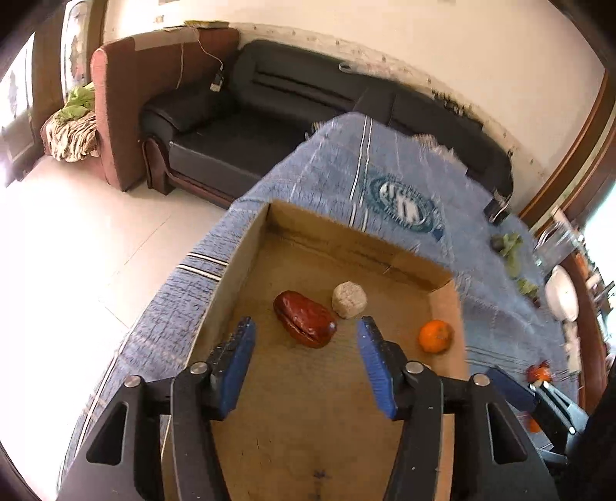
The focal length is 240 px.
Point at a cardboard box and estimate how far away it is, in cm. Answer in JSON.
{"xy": [307, 432], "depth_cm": 13.3}
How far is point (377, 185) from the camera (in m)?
0.341
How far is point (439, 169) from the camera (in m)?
0.488
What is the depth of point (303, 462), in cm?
11.8
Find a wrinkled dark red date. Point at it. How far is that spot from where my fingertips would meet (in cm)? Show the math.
Where the fingertips would meet: at (306, 321), depth ≈ 13.1 cm
Wrinkled dark red date: at (311, 324), depth ≈ 15.5 cm
Forward = object depth − fingertip depth = 15.5 − 13.1 = 2.4 cm
Right of the fingertips ≈ 0.3 cm
Down from the fingertips ≈ 0.9 cm
Total distance = √(forward² + right² + down²) = √(2.4² + 0.3² + 0.9²) = 2.6 cm
